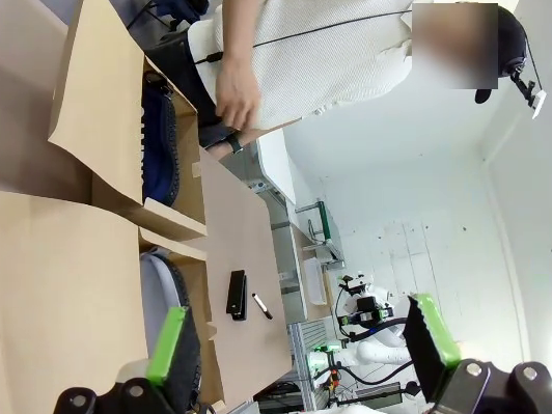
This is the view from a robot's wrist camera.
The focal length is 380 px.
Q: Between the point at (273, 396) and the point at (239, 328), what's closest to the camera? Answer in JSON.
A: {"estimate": "point at (239, 328)"}
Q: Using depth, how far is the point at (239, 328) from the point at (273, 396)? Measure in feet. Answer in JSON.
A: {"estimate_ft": 6.1}
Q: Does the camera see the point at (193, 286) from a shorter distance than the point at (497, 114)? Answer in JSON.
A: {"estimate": true}
